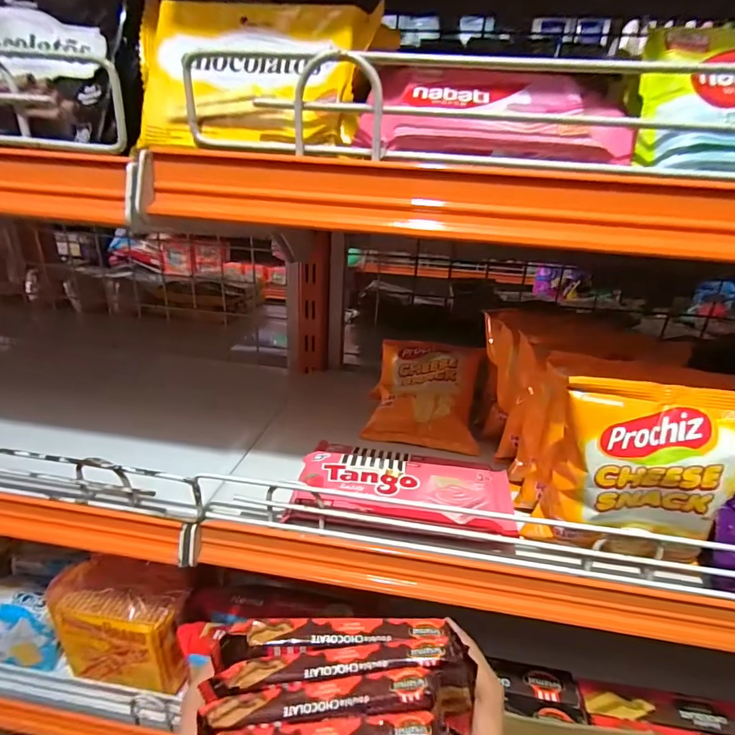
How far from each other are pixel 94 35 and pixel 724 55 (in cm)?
34.0

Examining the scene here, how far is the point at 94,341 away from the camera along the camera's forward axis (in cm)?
82.1

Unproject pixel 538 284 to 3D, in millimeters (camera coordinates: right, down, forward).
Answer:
(699, -329, 1763)

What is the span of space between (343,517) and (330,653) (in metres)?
0.10

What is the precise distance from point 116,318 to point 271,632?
80.0 cm

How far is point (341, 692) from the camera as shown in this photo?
0.21 metres

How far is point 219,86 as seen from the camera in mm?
249

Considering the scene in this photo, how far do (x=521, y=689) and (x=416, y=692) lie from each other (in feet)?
1.01

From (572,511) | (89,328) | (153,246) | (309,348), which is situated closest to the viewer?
(572,511)

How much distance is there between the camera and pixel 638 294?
5.822ft

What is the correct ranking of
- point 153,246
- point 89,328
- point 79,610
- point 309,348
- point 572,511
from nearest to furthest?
point 572,511, point 79,610, point 309,348, point 89,328, point 153,246

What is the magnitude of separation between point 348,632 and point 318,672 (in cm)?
2.5

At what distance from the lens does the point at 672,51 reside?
9.06 inches

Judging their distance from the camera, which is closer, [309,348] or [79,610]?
[79,610]

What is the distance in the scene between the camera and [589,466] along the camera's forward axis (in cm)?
25.9

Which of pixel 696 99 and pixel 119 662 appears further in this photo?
pixel 119 662

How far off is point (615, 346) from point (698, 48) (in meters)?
0.20

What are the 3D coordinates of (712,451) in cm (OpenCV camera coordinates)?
(20.1, 5.0, 24.5)

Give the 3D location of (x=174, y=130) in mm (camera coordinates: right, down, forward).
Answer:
(-108, -131, 247)

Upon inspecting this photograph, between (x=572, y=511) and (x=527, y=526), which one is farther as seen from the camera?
(x=527, y=526)

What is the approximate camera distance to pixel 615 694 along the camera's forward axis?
42.2cm

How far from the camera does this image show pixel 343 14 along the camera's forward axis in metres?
0.25

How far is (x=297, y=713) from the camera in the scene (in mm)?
202
